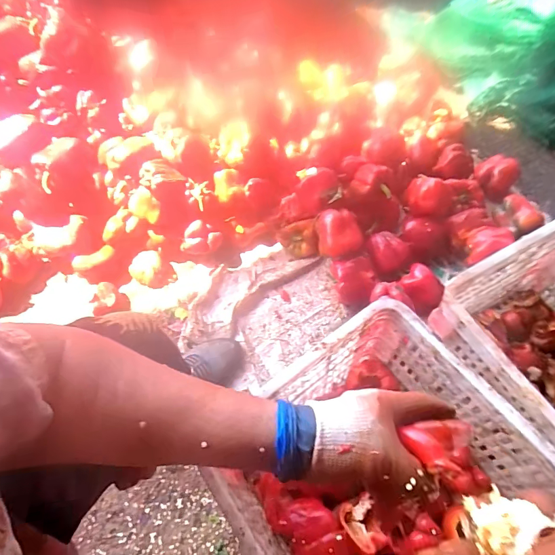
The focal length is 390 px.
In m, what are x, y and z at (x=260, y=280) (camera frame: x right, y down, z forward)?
(-0.039, 0.007, 0.912)

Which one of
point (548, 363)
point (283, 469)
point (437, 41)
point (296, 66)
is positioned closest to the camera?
point (283, 469)

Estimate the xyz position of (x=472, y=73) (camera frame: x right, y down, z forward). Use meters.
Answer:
(0.571, -0.597, 1.137)

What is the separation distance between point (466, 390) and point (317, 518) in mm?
291

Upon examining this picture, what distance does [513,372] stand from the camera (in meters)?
0.50

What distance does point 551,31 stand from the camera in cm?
101.2

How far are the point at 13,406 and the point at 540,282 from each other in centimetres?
92.2

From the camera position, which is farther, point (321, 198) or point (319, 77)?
point (319, 77)

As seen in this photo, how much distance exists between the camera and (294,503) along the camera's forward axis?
1.972 ft

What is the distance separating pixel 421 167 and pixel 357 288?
0.41 metres

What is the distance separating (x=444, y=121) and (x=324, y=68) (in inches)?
13.72

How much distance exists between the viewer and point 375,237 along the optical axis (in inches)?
33.78

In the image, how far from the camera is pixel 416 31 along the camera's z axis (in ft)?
4.23

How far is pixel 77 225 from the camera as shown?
894mm

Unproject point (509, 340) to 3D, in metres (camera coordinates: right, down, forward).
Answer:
(0.480, 0.131, 0.805)

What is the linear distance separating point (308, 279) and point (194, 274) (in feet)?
0.90

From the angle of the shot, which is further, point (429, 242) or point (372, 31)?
point (372, 31)

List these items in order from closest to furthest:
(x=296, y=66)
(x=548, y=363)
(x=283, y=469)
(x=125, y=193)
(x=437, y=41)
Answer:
1. (x=283, y=469)
2. (x=548, y=363)
3. (x=125, y=193)
4. (x=296, y=66)
5. (x=437, y=41)

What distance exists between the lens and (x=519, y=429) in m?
0.47

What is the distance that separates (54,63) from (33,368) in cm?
91.0

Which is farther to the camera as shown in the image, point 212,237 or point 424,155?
point 424,155

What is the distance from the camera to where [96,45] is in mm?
872

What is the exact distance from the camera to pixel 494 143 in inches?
43.10
